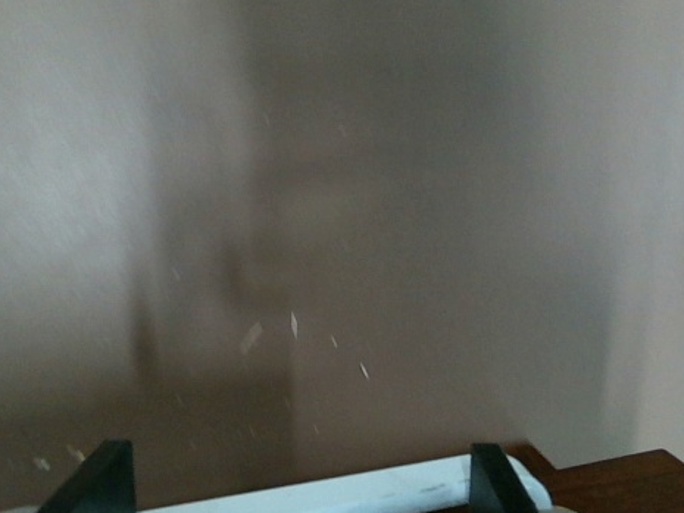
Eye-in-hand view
how about pixel (x=539, y=252), is it farther than 6.1 inches from the camera
(Y/N) Y
Depth of pixel (x=450, y=88) from the viewer? roughly 11.2 inches
Which of pixel (x=375, y=388) and pixel (x=22, y=371) is at the greater distance from the camera? pixel (x=375, y=388)
Tell me the distance from the camera to pixel (x=417, y=499). roughly 7.6 inches
Please report the distance between the lens and pixel (x=299, y=34). roughly 10.3 inches
